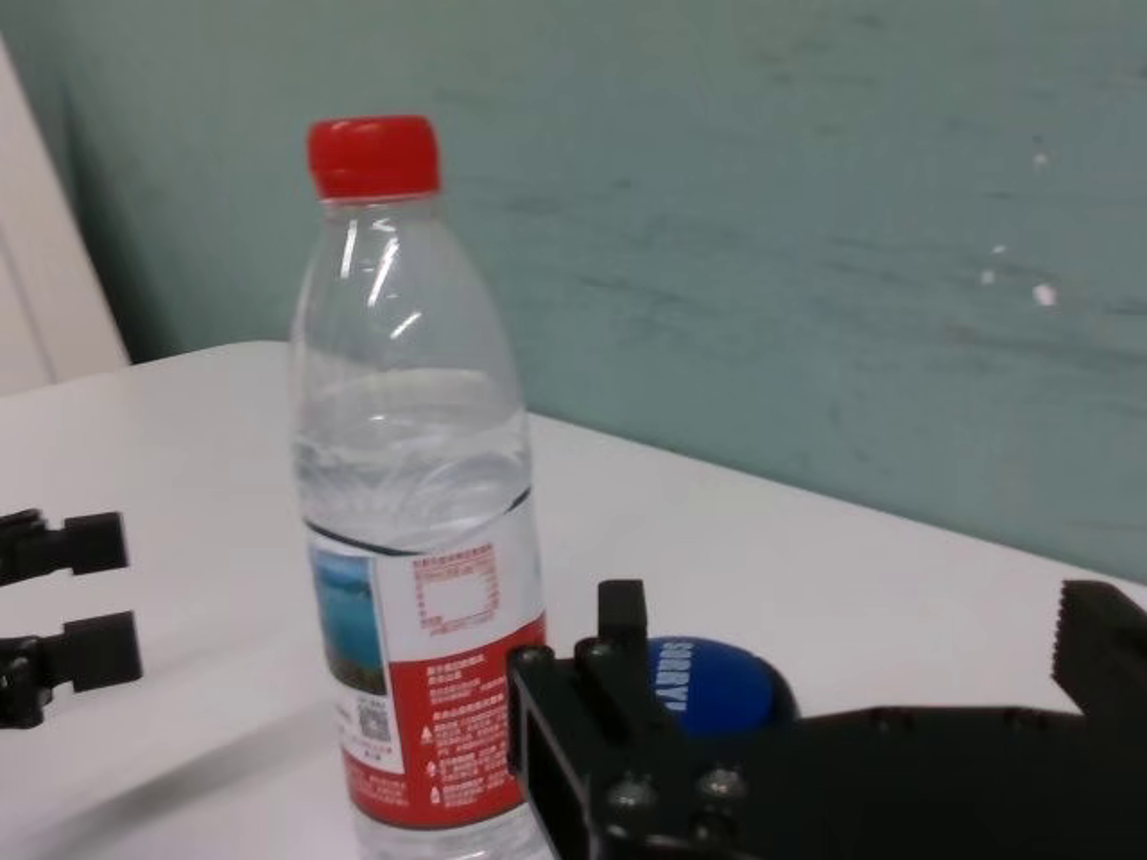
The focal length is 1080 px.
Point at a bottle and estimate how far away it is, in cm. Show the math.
Pixel: (413, 447)
Edge pixels: (301, 500), (530, 481)
Apparent size = sqrt((530 - 301)^2 + (500 - 481)^2) = 230 px
Real size: about 6.0 cm
Distance = focal length * real size / apparent size = 1080 * 6.0 / 230 = 28.2 cm
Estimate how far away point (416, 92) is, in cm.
75.1
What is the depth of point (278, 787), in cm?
38.6
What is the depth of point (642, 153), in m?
0.62
